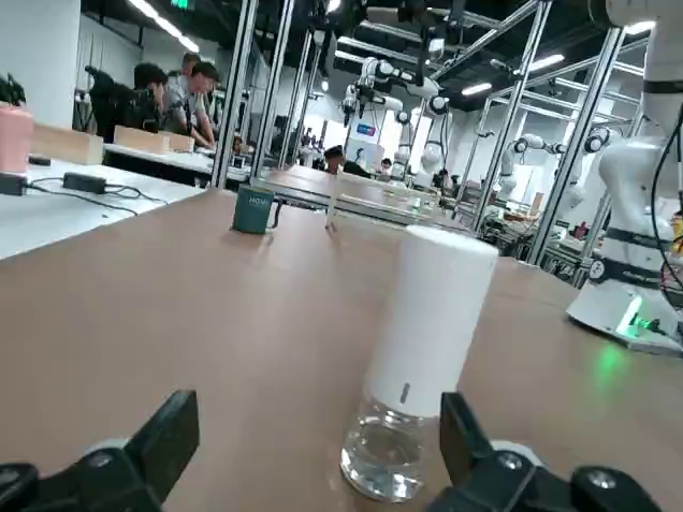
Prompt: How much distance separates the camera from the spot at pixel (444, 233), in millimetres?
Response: 270

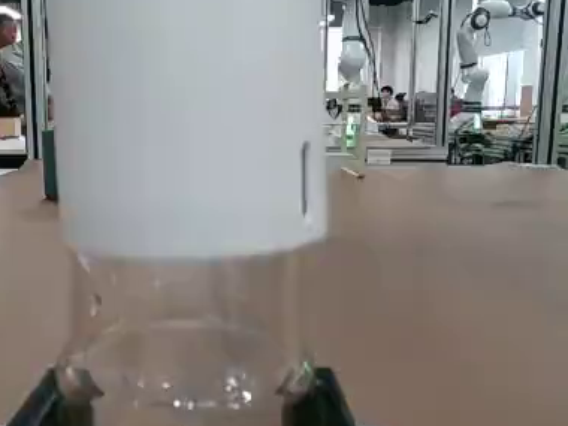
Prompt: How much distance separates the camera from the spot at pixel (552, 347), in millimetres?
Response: 335

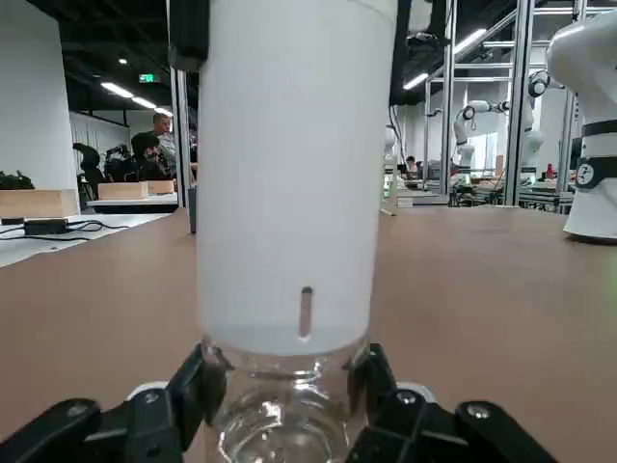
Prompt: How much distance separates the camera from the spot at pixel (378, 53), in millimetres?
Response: 106

